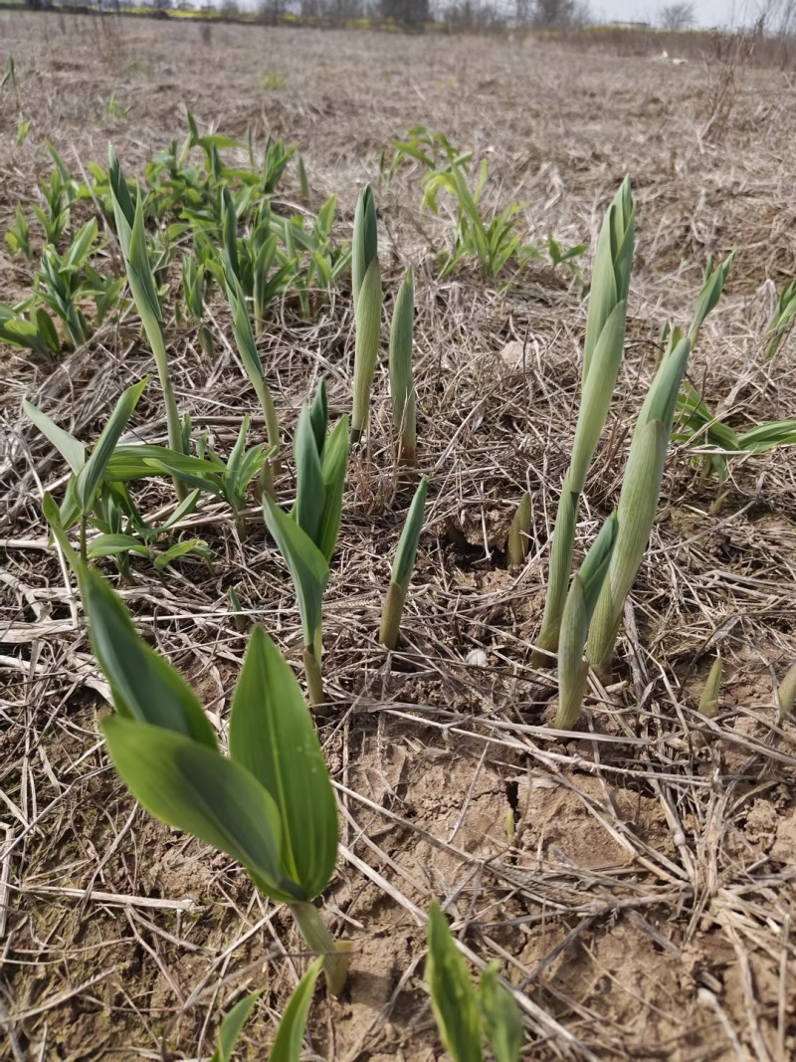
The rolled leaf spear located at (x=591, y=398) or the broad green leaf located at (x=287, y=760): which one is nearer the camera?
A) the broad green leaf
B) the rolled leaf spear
A
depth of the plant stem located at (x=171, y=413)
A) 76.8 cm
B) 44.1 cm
B
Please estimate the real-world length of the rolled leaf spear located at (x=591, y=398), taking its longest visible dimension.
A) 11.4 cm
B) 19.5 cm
B
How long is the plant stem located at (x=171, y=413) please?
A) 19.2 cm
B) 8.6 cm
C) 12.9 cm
B
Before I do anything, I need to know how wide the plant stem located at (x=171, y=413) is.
0.6 cm
